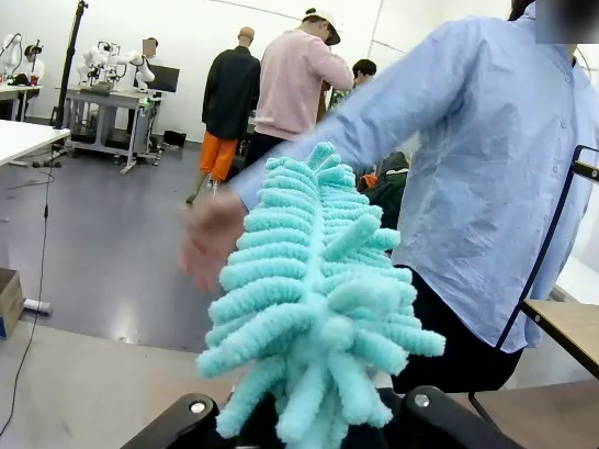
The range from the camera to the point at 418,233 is 2.3 ft.
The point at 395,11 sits 18.5 ft from the camera.
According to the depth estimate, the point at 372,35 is 19.0 ft from the camera.
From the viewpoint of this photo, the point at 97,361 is 4.8 ft away.
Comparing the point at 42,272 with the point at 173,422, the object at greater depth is the point at 42,272.
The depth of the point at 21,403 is 3.6 ft.
